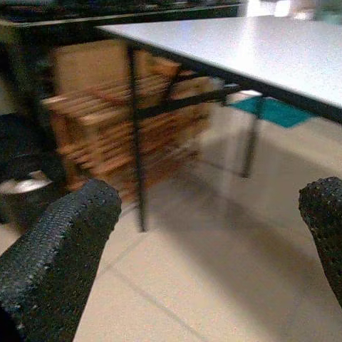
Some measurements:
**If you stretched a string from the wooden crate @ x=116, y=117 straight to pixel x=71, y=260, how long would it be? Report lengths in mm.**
Around 851mm.

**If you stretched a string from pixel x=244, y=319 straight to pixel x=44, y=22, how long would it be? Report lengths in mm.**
Around 1040mm.

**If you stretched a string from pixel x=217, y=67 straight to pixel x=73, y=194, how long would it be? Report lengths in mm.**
Around 444mm.

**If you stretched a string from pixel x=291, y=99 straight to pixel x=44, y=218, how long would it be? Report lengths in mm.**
Around 380mm.

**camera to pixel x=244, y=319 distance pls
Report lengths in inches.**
31.6in.

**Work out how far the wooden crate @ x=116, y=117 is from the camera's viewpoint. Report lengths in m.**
Approximately 0.889m.

